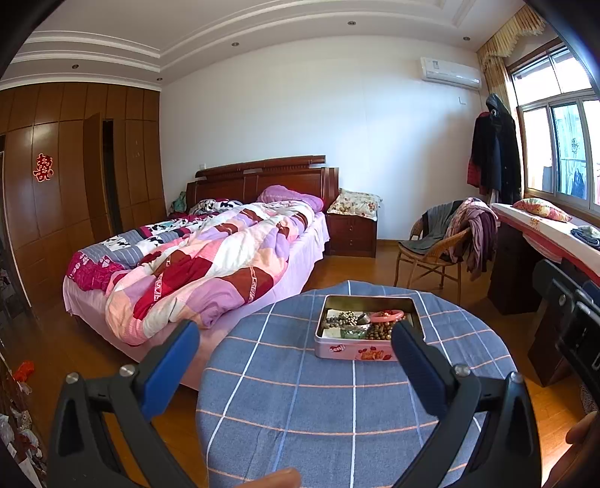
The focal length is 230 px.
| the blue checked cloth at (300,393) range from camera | 12.2 in. |
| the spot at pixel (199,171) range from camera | 111.0 in. |
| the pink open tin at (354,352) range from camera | 14.2 in. |
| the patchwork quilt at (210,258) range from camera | 39.0 in. |
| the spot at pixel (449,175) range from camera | 80.7 in. |
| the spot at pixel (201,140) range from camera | 109.5 in. |
